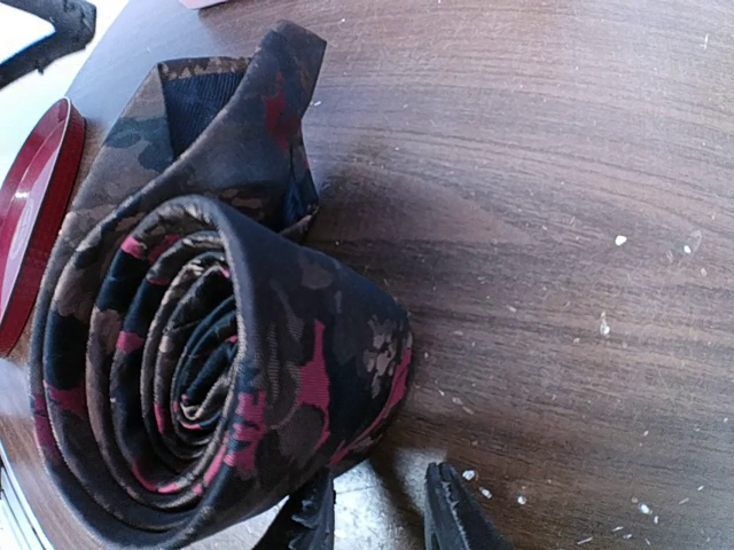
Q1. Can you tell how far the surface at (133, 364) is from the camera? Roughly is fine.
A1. The estimated depth of the surface at (133, 364) from the camera is 3 inches.

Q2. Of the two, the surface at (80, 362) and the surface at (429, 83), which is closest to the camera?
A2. Weighing the surface at (80, 362) against the surface at (429, 83) for camera distance, the nearer is the surface at (80, 362).

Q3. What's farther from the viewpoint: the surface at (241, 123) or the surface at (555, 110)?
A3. Of the surface at (241, 123) and the surface at (555, 110), the one with the larger depth is the surface at (555, 110).

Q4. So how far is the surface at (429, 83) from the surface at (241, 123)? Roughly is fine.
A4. The Euclidean distance from the surface at (429, 83) to the surface at (241, 123) measures 3 inches.

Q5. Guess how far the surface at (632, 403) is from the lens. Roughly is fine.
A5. In camera coordinates, the surface at (632, 403) has a depth of 3 inches.

